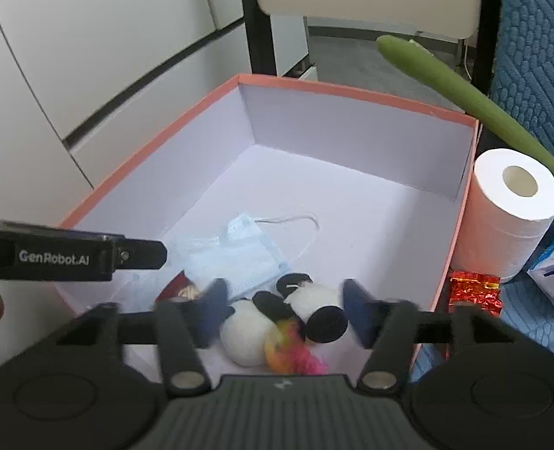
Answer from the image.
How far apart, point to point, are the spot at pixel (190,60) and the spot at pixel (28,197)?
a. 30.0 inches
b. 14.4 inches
b

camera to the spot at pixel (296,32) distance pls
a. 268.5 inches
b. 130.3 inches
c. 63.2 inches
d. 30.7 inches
d

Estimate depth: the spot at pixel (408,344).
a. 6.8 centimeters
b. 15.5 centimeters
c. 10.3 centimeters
a

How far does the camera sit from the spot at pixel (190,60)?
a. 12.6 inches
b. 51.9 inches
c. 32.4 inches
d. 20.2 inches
d

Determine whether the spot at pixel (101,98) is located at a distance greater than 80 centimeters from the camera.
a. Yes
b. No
b

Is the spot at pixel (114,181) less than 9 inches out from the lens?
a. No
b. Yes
a

